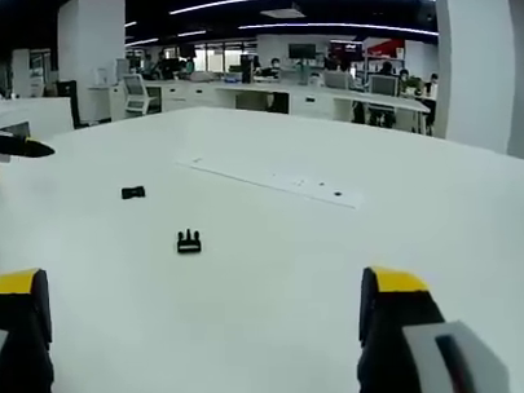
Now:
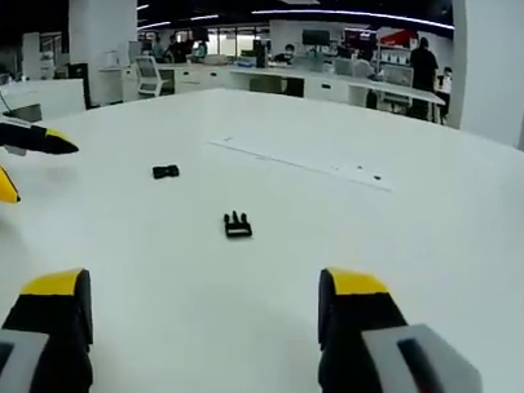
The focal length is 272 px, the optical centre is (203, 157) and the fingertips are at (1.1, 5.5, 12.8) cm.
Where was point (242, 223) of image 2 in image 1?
[194, 240]
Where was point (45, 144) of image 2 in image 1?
[25, 149]
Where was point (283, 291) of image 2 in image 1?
[235, 303]
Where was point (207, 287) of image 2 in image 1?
[157, 296]
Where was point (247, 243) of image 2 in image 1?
[198, 258]
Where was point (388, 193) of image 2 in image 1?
[350, 209]
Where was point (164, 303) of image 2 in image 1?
[118, 308]
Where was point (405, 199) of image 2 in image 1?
[368, 214]
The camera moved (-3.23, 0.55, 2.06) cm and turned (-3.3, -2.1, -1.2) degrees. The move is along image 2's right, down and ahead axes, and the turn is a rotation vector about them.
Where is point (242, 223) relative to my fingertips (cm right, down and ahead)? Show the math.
Match in image 1: (194, 240)
Lens distortion: small
Corrected for the turn = (194, 240) rotated by (3.3, 2.1, 1.2) degrees = (202, 223)
Shift in x = 202 - 242 = -40 px
Pixels from centre = 202 - 203 = -1 px
Depth = (focal length * move right - pixels from centre * move ahead) / shift = (272 * (-3.23) - (-1) * 2.06) / (-40) = (-878.56 - (-2.06)) / (-40) = -876.5 / (-40) = 21.9 cm
Right of the camera ~ 3.3 cm
Down from the camera ~ 5.5 cm
Offset = (right, down, depth) - fingertips = (3.3, 5.5, 21.9) - (1.1, 5.5, 12.8) = (2.2, 0.0, 9.1) cm
Would the fingertips close on that exact spot? no
